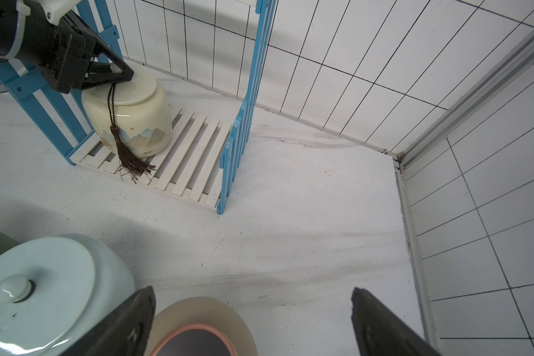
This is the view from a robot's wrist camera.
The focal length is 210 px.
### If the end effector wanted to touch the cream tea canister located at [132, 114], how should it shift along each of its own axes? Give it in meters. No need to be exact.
Left: 0.18 meters, up: 0.04 meters and forward: 0.25 meters

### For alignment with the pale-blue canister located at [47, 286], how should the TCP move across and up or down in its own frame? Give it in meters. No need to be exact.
Left: 0.18 meters and down: 0.07 meters

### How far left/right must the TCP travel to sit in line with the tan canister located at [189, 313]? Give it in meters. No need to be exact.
Left: 0.06 meters

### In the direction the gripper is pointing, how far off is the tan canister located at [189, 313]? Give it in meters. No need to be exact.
0.06 meters

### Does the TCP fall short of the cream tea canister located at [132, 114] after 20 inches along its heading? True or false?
False

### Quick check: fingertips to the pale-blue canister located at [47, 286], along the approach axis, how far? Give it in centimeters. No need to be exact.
6 centimeters

